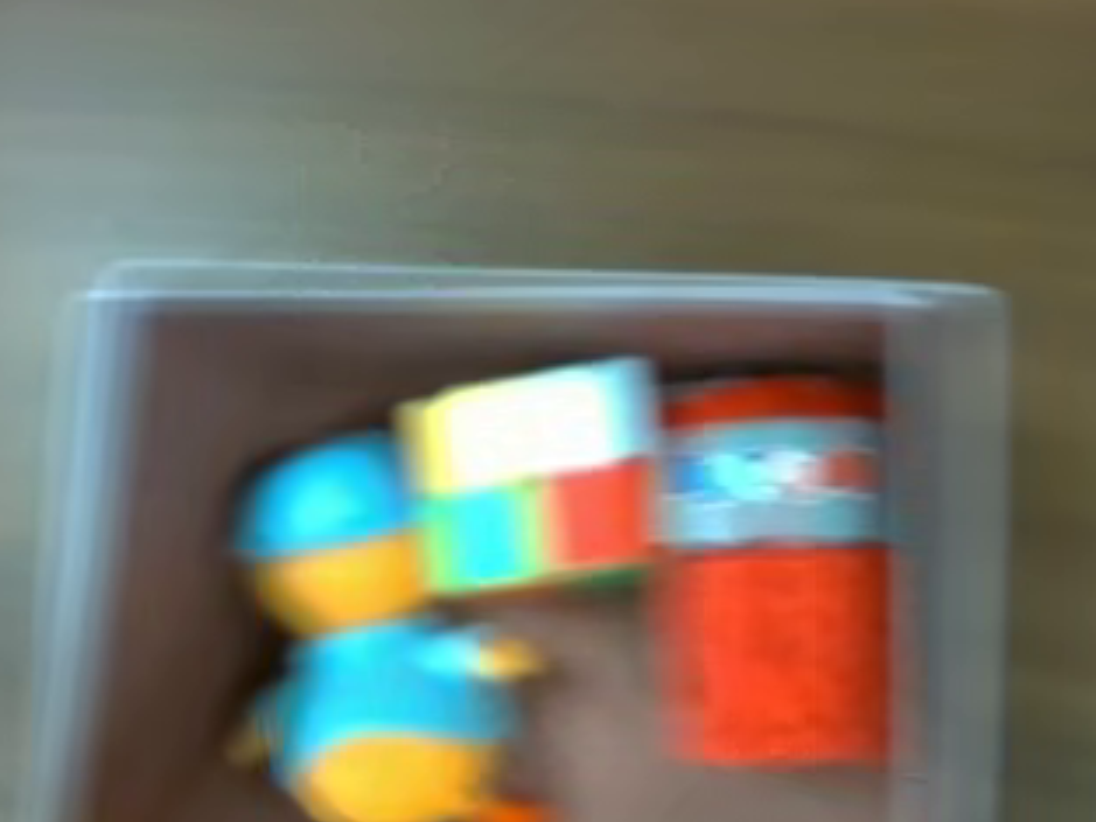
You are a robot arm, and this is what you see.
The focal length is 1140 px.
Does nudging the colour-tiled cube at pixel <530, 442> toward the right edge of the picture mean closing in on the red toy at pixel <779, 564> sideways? yes
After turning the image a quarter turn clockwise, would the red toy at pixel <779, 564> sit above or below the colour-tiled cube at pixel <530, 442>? below
